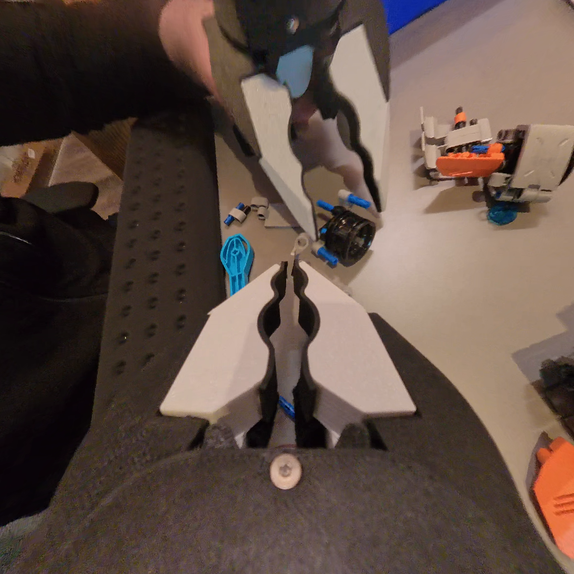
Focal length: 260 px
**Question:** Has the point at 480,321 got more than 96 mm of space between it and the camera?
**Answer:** yes

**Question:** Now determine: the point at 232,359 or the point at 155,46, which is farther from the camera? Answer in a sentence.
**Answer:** The point at 155,46 sits farther back.

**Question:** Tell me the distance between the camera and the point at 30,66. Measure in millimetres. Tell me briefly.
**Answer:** Approximately 250 mm.

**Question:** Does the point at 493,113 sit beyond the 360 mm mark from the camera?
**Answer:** no

